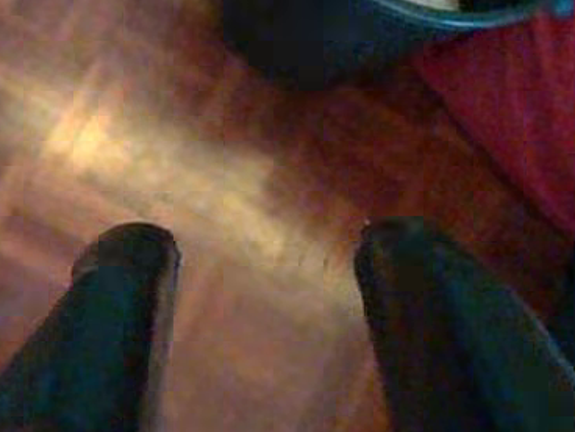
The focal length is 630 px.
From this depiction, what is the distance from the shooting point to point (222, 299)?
64.8 centimetres

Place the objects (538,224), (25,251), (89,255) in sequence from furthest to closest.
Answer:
(538,224)
(25,251)
(89,255)

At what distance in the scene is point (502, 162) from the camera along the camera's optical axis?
723mm

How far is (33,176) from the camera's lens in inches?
23.25

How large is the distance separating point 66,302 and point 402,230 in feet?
0.161

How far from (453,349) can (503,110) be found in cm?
63.8

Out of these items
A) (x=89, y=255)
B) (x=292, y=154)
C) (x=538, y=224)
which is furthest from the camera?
(x=538, y=224)

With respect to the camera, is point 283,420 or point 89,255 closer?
point 89,255

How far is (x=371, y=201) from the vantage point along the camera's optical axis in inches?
27.95

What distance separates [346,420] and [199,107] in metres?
0.373

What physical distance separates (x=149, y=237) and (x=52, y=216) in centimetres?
54.6

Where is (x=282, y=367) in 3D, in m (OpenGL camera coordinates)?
(-0.008, -0.160, -0.670)

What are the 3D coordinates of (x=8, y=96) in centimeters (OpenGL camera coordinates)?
(-27.5, 11.8, -59.0)

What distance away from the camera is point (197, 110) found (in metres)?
0.641

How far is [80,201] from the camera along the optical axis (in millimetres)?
602

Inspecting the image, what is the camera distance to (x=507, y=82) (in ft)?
2.068

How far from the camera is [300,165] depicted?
68.0 cm

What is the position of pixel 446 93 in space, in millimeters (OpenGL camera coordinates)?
(168, 132, -694)

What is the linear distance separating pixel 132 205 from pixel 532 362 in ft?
1.911

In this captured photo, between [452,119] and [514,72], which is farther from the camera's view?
[452,119]

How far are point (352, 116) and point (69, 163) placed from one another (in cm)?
31.1

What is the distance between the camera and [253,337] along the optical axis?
25.98 inches

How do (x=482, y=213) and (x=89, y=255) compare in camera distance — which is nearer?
(x=89, y=255)
